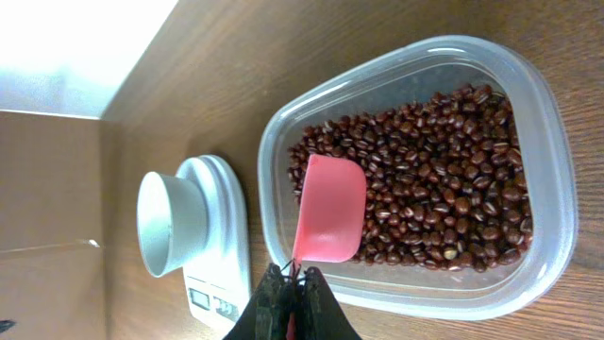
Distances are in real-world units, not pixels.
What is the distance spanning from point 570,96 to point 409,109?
0.08 meters

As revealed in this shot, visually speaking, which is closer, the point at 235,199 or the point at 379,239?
the point at 379,239

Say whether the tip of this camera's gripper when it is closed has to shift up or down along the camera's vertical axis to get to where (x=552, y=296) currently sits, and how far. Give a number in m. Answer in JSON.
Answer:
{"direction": "down", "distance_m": 0.029}

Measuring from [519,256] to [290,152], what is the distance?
0.14 metres

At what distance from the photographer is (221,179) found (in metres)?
0.35

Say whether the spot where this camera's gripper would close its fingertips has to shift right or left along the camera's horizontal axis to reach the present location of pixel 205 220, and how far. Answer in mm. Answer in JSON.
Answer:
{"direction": "left", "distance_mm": 106}

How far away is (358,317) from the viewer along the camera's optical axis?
0.24 meters

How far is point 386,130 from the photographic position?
17.9cm

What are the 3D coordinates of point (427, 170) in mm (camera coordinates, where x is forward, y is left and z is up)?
(162, -68, 0)

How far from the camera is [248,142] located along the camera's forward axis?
1.190 ft

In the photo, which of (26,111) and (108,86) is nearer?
(108,86)

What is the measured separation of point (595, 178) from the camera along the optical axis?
143mm

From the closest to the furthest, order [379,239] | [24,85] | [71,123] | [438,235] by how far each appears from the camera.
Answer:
[438,235]
[379,239]
[24,85]
[71,123]

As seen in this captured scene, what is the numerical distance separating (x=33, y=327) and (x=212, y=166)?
3.102 ft

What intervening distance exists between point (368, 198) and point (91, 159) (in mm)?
1116

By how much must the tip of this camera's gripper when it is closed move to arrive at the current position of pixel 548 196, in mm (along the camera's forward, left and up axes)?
(2, -80, 26)

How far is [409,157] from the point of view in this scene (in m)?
0.17

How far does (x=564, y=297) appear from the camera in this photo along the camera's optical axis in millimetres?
151

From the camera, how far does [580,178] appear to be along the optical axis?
0.15 metres

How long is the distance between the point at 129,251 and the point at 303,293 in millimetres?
810

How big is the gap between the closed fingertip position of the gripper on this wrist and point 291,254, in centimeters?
10.8

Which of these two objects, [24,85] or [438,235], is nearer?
[438,235]

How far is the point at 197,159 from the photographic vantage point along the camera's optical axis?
0.37 m

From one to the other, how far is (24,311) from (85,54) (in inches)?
29.55

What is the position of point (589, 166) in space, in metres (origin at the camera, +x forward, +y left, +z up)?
(0.144, -0.138, 0.001)

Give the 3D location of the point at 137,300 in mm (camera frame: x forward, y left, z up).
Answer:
(708, 378, -305)

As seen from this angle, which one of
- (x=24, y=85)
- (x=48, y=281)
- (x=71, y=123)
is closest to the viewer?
(x=24, y=85)
